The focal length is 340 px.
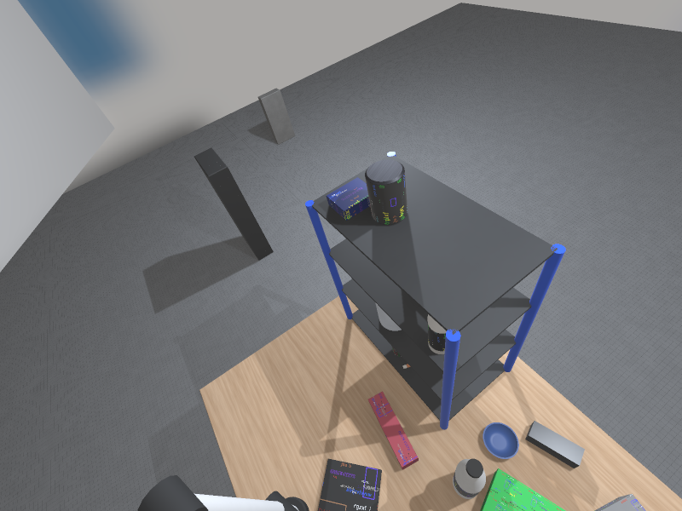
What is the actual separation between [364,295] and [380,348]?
197 millimetres

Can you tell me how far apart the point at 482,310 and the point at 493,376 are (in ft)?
1.75

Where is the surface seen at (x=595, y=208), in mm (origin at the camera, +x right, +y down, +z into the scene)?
(1603, -298, 2144)

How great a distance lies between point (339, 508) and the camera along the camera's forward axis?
32.70 inches

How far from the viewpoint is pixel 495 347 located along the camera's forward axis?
834 mm

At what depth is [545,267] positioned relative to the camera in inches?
24.10

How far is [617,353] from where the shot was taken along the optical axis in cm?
158.6

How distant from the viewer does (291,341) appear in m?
1.16

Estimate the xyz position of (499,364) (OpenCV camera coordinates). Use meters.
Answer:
(0.454, 0.311, 0.973)

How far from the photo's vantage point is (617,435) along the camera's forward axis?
4.558 ft

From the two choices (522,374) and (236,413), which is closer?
(522,374)

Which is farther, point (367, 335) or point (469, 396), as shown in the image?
point (367, 335)

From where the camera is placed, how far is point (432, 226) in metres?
0.67

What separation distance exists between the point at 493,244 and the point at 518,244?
4.2cm

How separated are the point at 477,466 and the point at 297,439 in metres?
0.51

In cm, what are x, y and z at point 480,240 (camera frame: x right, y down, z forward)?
(25.4, -2.7, 62.0)

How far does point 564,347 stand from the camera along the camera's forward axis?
1647 mm

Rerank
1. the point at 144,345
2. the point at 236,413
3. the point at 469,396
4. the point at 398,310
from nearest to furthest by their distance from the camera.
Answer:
the point at 398,310, the point at 469,396, the point at 236,413, the point at 144,345

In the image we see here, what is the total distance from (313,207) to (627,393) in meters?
1.64

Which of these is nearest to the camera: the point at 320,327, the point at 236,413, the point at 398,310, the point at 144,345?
the point at 398,310

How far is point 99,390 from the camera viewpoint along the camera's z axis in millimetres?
2018

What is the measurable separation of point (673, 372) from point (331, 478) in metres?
1.61
